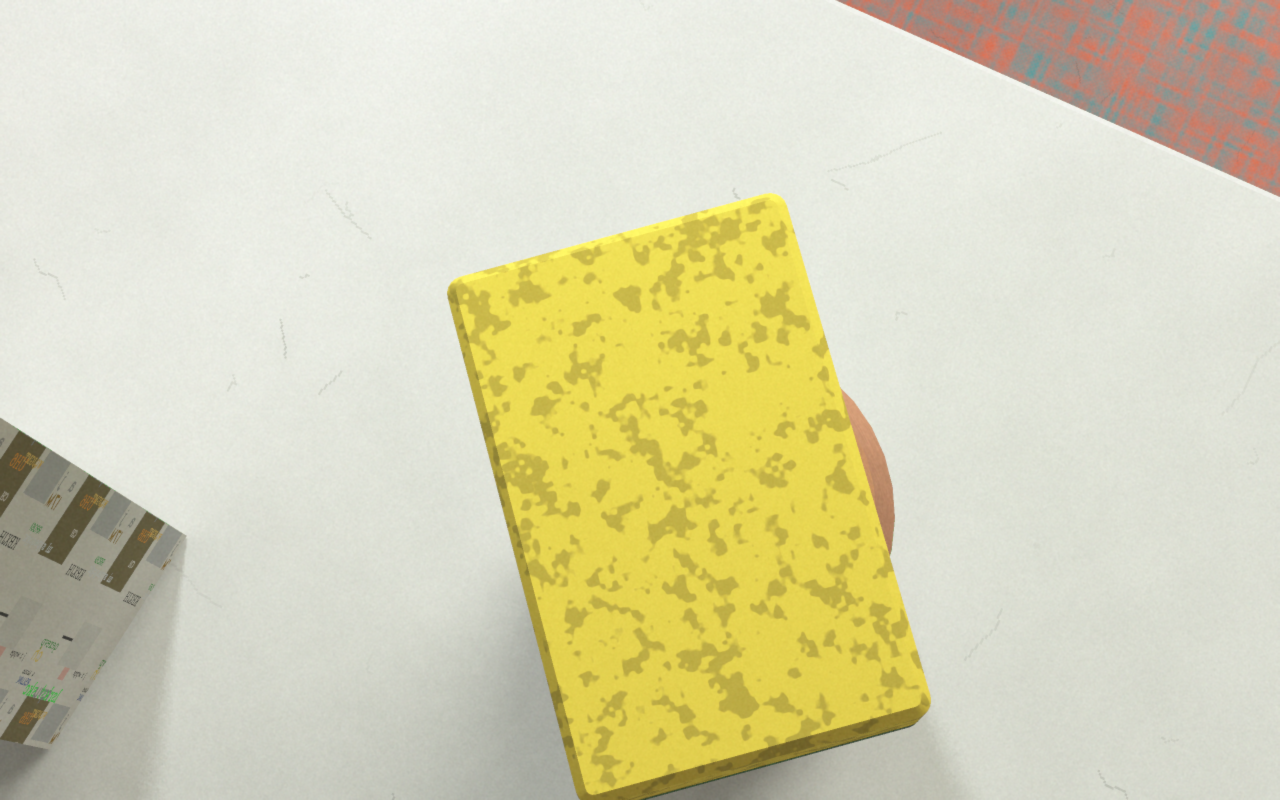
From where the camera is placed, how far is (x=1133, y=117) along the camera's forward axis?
1.315m

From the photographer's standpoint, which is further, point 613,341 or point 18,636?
point 18,636

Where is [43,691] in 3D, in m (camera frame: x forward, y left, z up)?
(0.596, 0.147, -0.072)

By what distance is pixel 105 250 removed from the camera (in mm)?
653

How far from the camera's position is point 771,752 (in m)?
0.447

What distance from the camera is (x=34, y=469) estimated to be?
51.0 centimetres

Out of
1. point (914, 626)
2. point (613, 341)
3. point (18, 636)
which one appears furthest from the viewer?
point (914, 626)

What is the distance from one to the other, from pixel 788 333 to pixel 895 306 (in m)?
0.184

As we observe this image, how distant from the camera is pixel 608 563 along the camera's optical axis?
1.490 feet

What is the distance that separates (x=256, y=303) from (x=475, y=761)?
136 mm

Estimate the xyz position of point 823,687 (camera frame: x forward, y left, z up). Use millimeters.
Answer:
(448, -34, -53)

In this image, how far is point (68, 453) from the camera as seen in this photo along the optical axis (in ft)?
2.108

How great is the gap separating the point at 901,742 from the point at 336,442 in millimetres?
167

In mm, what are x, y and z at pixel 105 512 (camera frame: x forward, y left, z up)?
(566, 125, -26)

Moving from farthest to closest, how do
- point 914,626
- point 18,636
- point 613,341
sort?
point 914,626 → point 18,636 → point 613,341

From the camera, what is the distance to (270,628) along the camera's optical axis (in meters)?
0.631

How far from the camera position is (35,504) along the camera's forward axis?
1.711ft

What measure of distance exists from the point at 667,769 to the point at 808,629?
0.121 feet

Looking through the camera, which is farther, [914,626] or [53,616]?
[914,626]

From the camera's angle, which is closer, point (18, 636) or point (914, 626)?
point (18, 636)

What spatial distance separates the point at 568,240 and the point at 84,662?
16.8cm

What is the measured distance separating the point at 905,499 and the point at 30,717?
22.9cm

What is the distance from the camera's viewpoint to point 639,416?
18.09 inches
